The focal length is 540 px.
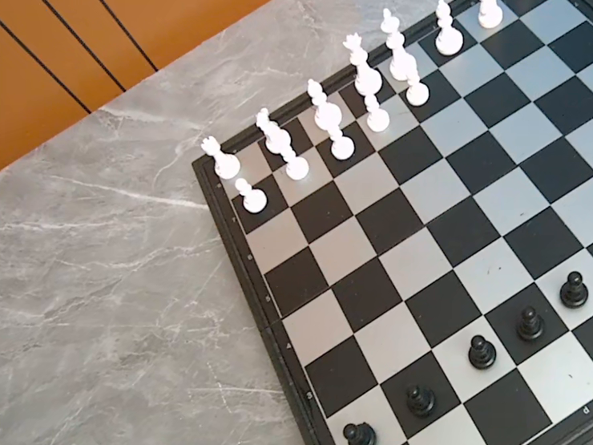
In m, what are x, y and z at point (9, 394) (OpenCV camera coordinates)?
(-0.198, 0.120, 0.446)

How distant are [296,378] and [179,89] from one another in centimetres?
31.3

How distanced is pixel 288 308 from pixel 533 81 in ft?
0.729

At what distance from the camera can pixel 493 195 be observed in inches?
13.07

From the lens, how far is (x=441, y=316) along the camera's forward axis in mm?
306

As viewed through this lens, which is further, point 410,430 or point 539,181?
point 539,181

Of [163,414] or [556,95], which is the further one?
[163,414]

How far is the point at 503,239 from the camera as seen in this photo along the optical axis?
0.313 m

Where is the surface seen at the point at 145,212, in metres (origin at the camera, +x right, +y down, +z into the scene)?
(-0.112, -0.003, 0.487)

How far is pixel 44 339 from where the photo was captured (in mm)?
460

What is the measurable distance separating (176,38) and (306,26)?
0.431 feet

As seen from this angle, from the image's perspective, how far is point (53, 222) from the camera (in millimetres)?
526

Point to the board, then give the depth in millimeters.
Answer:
(526, 237), 307 millimeters

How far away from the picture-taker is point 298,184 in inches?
15.95

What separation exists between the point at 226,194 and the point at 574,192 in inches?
9.72

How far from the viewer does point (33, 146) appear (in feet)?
2.006

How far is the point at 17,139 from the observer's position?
603 millimetres

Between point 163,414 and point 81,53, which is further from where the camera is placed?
point 81,53
